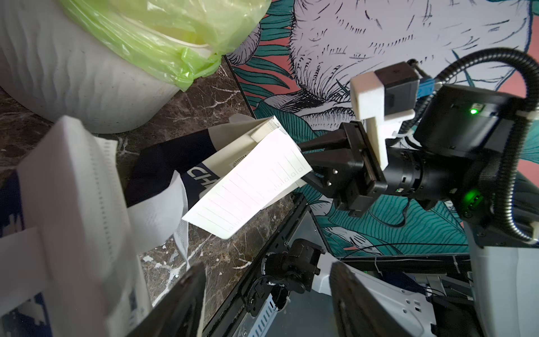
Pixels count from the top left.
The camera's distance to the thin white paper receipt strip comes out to 18.1 cm.
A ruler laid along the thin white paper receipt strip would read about 11.9 cm.
